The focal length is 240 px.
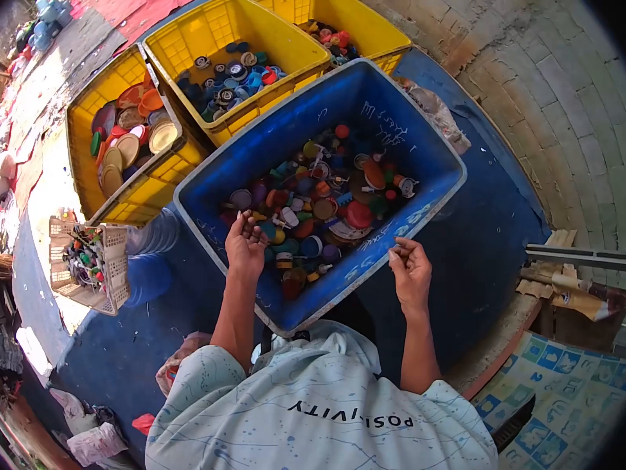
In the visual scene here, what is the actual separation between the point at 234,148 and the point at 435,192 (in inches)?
21.43

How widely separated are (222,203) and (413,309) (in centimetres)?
57.7

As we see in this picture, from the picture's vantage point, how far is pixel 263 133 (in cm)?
54.2

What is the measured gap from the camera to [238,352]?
36.6cm

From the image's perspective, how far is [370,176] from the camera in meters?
0.768

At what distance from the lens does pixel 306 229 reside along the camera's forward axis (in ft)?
2.592

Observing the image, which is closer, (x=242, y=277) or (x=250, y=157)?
(x=242, y=277)

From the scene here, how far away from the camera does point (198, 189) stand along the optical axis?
0.523 meters

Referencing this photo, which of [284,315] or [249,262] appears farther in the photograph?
[284,315]

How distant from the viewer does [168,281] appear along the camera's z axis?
47.73 inches

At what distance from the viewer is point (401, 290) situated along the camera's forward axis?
36.4cm

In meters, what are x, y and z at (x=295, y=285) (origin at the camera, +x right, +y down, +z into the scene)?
(-0.055, 0.161, 0.750)

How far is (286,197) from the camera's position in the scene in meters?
0.770

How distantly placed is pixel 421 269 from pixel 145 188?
694mm

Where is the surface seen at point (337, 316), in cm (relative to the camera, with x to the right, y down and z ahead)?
(18.3, 59.1, 167.2)

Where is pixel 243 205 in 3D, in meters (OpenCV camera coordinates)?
(-0.222, -0.094, 0.745)

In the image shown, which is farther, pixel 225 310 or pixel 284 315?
pixel 284 315

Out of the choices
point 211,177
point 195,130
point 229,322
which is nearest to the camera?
point 229,322

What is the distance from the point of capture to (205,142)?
79.5 cm

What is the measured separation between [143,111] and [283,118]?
1.933ft

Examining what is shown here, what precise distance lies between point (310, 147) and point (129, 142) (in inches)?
25.09

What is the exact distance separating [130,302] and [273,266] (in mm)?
799

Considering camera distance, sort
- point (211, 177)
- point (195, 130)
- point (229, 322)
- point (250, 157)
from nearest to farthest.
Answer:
point (229, 322) → point (211, 177) → point (250, 157) → point (195, 130)
